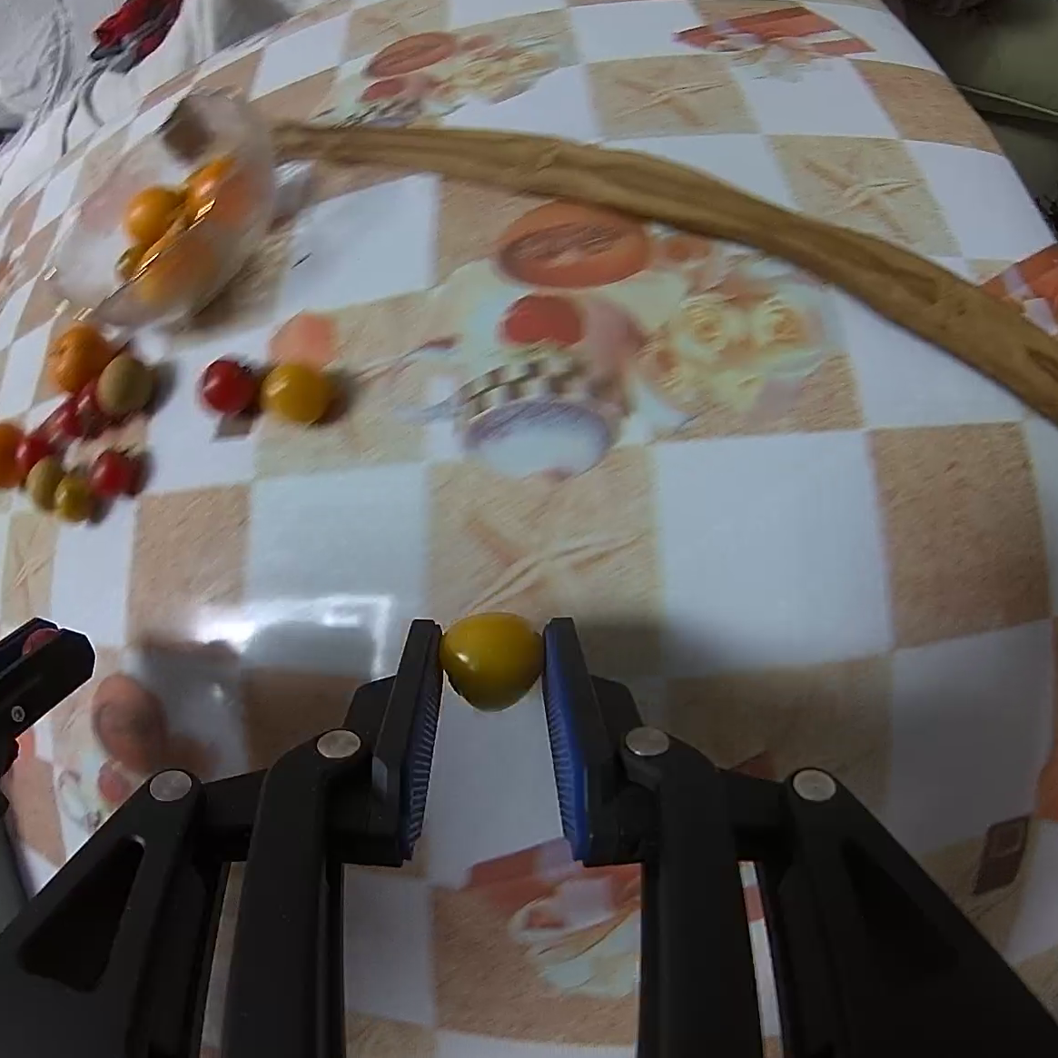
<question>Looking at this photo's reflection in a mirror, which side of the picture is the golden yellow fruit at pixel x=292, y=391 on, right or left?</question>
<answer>Right</answer>
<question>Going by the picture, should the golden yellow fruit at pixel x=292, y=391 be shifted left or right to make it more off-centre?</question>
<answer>Left</answer>
